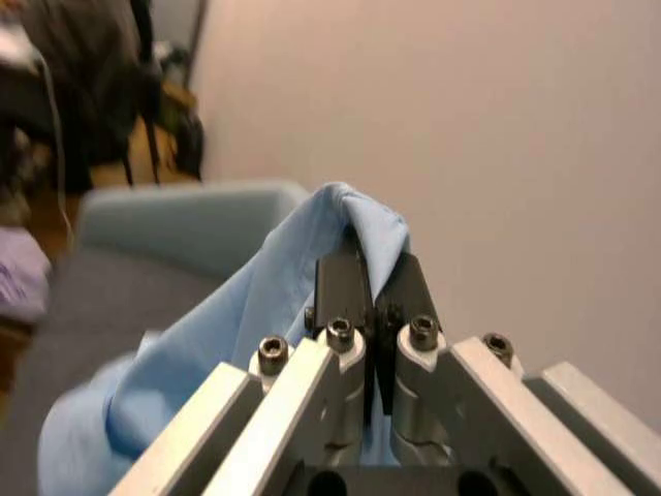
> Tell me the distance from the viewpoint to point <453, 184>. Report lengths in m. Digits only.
0.838
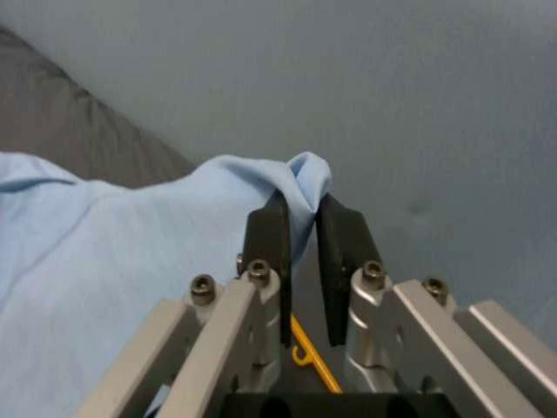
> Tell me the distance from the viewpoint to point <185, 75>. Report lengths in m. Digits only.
0.532
